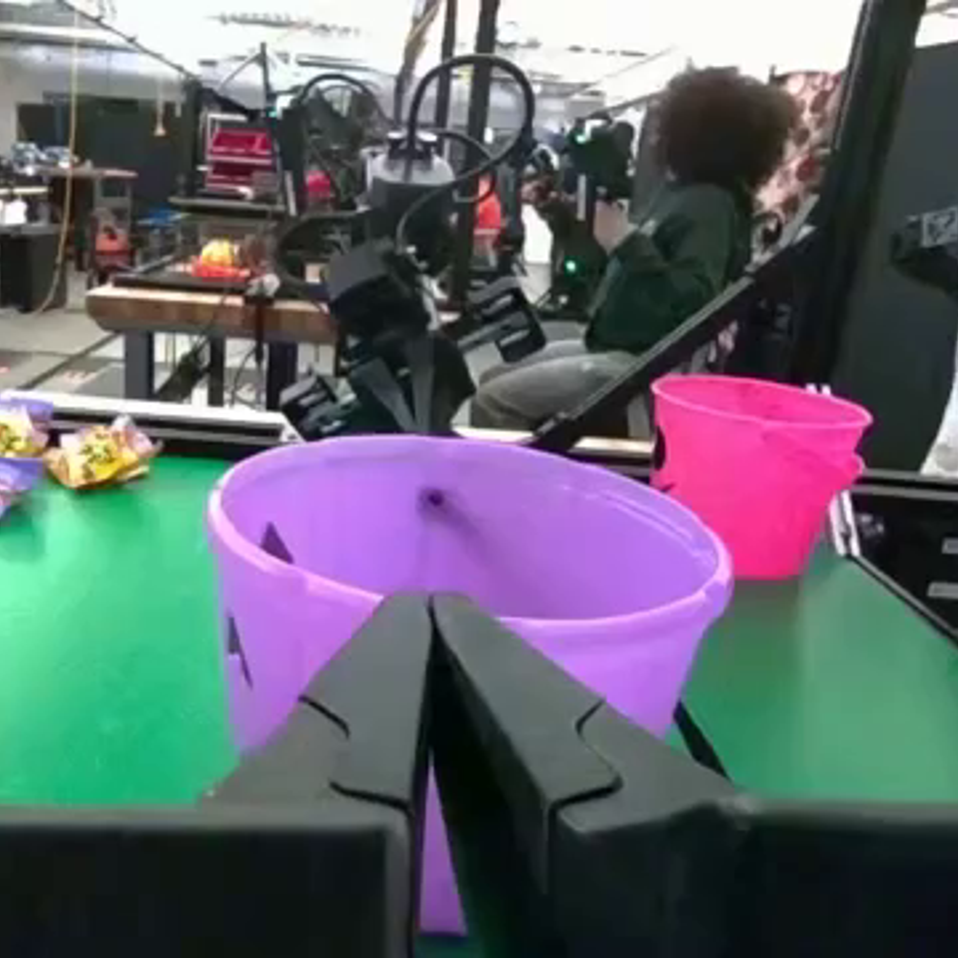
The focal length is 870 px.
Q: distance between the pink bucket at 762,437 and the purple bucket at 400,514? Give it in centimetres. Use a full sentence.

The 3D distance between the pink bucket at 762,437 and the purple bucket at 400,514 comes to 29.3 cm.

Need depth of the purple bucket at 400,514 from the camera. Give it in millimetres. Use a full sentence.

Looking through the camera, the purple bucket at 400,514 is about 384 mm away.

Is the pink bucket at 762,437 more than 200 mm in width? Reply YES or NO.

NO

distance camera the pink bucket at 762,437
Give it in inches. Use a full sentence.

In this image, the depth of the pink bucket at 762,437 is roughly 21.6 in.

